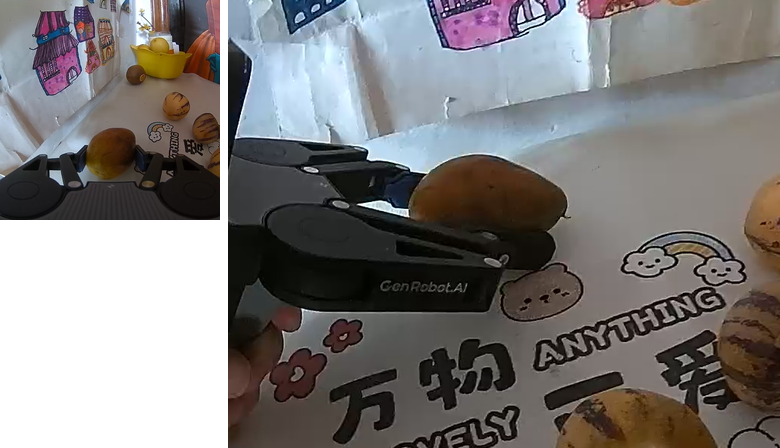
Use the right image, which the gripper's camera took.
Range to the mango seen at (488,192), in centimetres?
Close to 26 centimetres.
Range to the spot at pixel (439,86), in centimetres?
Close to 32 centimetres.
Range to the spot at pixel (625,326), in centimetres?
Close to 24 centimetres.
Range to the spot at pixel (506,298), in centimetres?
Close to 27 centimetres.
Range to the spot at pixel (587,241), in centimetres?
Close to 29 centimetres.
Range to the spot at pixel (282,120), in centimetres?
Close to 31 centimetres.
